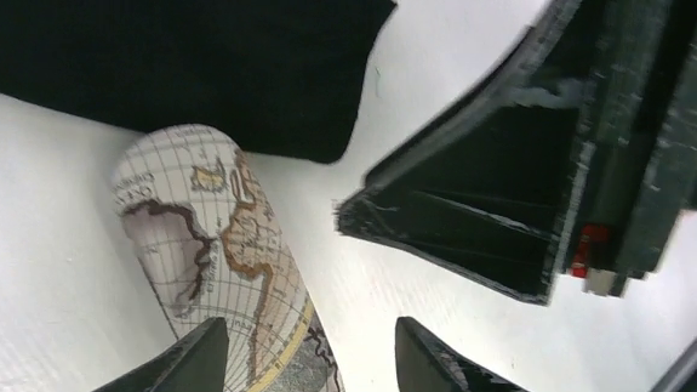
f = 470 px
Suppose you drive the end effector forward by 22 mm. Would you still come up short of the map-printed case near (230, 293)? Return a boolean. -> True
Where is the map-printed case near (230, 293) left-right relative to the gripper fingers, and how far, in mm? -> Left: 32 mm
